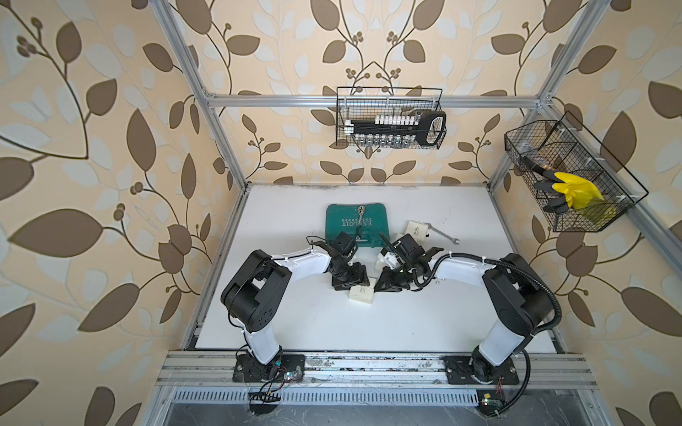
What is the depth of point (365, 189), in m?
1.229
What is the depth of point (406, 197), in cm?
122.8
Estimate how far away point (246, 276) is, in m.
0.499
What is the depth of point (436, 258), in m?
0.655
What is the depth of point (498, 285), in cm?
47.6
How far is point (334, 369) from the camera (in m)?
0.761
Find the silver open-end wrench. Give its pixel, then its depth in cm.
(455, 240), 103.2 cm
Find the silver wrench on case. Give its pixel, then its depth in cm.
(361, 210), 104.8 cm
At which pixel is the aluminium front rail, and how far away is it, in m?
(178, 370), 0.759 m
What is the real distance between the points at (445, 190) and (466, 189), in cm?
9.8
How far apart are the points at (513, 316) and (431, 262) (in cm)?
21.8
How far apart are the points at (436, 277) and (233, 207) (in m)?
0.957
